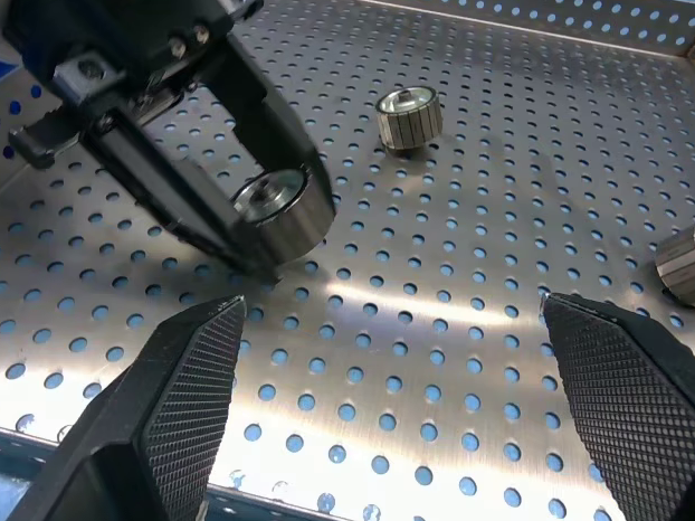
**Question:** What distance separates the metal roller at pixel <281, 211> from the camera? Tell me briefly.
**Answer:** Close to 174 mm.

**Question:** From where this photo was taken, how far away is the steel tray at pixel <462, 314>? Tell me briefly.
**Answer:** Estimated at 197 mm.

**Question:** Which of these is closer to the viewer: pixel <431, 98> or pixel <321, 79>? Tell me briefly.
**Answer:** Pixel <431, 98> is the nearer one.

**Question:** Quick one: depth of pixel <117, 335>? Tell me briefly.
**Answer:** Depth: 176 mm.

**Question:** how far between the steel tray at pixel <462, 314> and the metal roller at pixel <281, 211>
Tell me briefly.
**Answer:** 92 mm or so.

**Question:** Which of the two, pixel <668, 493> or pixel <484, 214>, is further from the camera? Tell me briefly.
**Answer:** Pixel <484, 214> sits farther back.

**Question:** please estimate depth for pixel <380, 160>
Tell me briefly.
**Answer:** Close to 262 mm.

